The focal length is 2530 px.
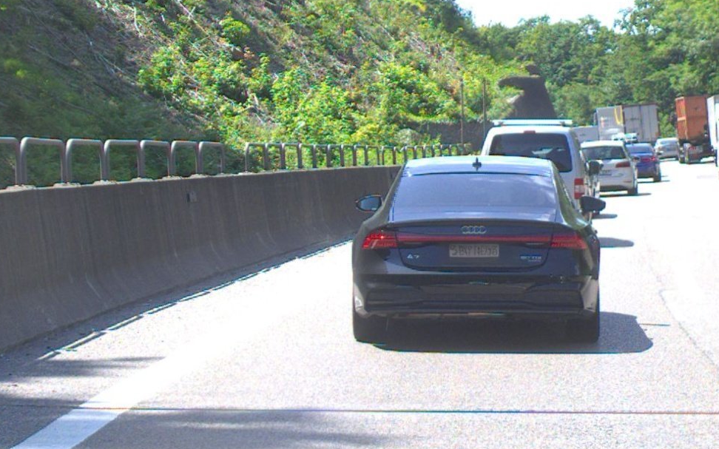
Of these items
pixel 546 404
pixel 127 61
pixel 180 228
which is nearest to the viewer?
pixel 546 404

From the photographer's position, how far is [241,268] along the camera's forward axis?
94.3 ft

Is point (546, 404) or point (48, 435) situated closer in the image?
point (48, 435)

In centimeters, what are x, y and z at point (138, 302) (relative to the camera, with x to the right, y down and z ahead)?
(-197, 69, 2262)

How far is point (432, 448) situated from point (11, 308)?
6222 millimetres

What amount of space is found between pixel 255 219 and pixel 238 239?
143 centimetres

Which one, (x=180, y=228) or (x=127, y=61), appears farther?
(x=127, y=61)

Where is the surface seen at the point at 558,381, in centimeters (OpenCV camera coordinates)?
(128, 100, 1632)

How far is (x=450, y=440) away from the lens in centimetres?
1308

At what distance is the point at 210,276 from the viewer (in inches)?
1052

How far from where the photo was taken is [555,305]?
17.9 meters

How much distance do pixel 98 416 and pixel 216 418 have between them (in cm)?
65

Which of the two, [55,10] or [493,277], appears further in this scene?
[55,10]

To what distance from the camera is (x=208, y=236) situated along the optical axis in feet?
91.1

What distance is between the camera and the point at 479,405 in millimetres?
14714

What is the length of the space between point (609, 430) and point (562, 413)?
788 mm

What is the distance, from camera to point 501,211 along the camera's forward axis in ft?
59.8

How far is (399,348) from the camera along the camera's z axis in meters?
18.8

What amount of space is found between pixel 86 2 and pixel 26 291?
58438 mm

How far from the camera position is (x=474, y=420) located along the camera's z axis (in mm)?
13779

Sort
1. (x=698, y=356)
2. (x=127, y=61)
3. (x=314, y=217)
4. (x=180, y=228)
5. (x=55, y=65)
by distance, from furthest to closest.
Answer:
(x=127, y=61)
(x=55, y=65)
(x=314, y=217)
(x=180, y=228)
(x=698, y=356)

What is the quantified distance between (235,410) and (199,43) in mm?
65825

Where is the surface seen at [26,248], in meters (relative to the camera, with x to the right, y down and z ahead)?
(-2.50, 0.18, 19.03)
